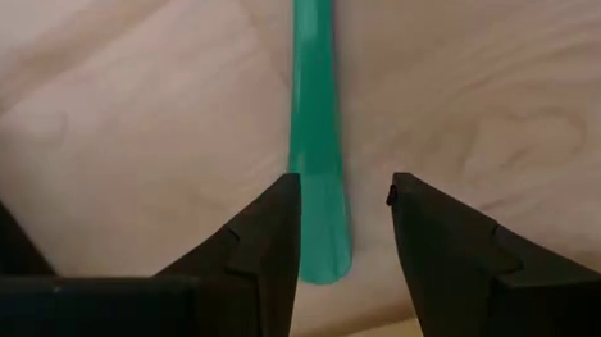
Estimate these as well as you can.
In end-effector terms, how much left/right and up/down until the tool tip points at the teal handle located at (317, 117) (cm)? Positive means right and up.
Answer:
[-0.7, 1.8]
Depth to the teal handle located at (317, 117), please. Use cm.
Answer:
11.2
